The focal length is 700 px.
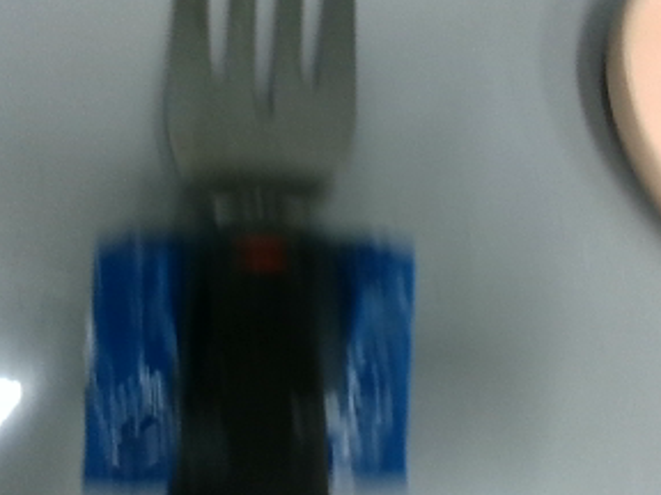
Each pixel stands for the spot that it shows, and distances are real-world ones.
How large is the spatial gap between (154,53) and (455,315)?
9.0cm

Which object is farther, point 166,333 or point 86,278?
point 86,278

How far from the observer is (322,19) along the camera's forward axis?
0.169 metres

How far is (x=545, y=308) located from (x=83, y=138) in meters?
0.109

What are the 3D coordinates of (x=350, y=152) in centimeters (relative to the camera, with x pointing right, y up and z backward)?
(0.4, 2.2, -15.9)

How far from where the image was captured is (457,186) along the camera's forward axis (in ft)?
0.537

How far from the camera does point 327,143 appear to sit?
0.517 feet

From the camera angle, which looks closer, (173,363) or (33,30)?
(173,363)

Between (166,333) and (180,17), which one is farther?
(180,17)

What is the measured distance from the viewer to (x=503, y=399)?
0.507 ft

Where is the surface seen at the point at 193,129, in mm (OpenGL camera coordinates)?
(-30, 26, -154)

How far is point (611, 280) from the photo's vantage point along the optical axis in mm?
163

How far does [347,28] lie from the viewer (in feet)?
0.551

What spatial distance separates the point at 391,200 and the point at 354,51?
37mm

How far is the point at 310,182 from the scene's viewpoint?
0.154 metres

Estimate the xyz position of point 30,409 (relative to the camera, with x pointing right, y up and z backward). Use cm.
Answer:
(-5.9, -3.2, -14.2)

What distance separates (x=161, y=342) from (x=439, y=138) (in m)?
0.088

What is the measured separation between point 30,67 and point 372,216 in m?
0.081

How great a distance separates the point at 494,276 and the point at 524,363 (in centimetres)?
2.1

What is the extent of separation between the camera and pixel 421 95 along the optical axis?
0.550 ft

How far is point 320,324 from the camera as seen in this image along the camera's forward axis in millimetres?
108
